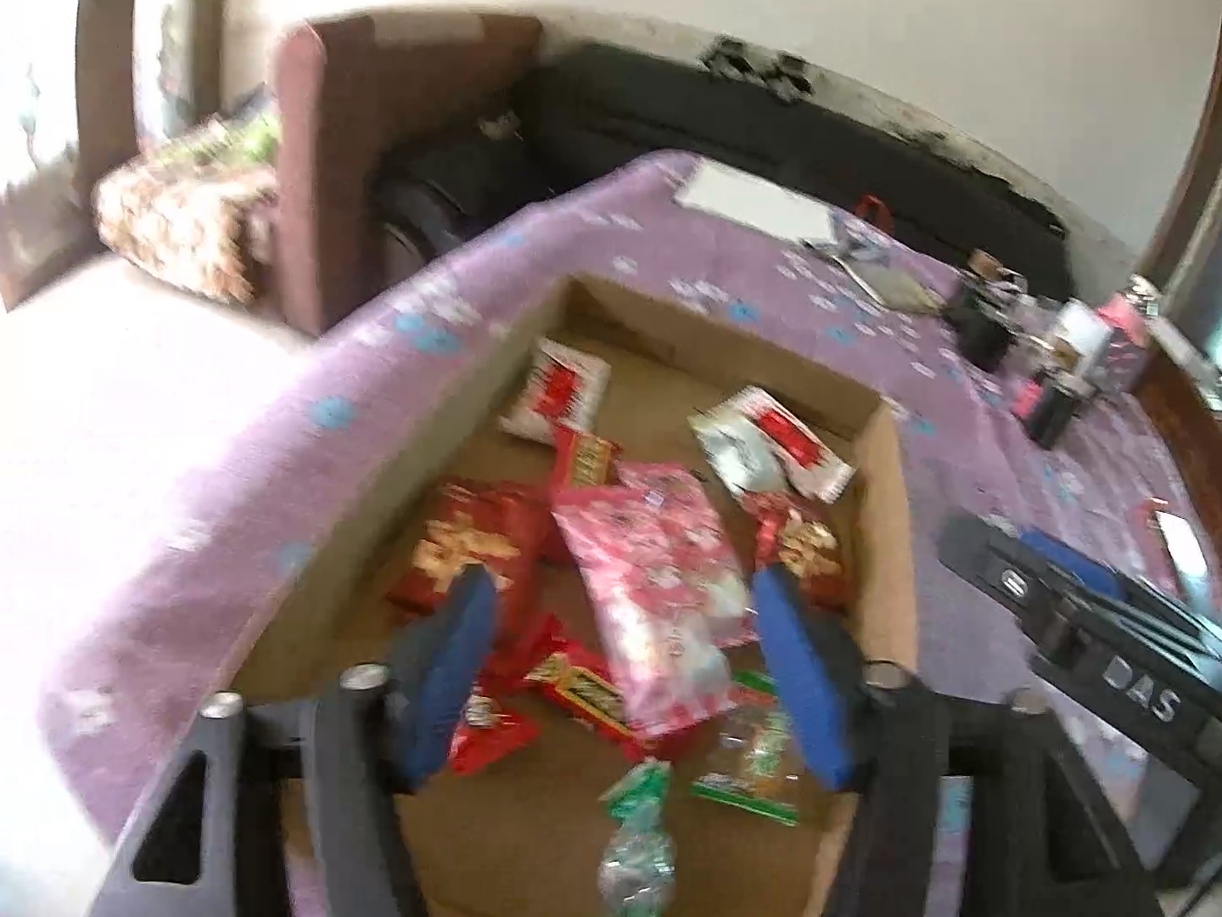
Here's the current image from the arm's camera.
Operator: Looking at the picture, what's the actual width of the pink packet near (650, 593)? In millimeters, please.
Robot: 34
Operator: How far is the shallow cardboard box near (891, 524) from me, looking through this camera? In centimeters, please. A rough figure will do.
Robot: 22
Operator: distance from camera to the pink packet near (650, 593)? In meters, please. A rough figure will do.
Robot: 0.17
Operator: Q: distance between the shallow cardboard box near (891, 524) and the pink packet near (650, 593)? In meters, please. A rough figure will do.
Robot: 0.13
